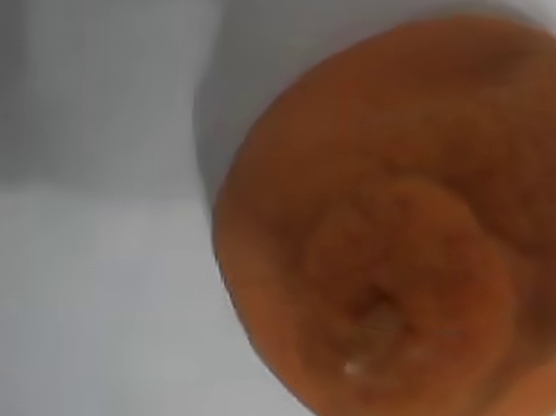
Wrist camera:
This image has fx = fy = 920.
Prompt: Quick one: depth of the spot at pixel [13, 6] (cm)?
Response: 22.0 cm

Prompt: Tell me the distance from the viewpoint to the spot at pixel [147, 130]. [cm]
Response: 22.3 cm

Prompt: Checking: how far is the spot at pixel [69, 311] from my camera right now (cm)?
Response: 23.8 cm

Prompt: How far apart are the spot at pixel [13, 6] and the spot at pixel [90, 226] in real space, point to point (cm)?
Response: 5.4 cm

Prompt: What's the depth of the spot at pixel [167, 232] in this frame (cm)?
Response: 22.9 cm

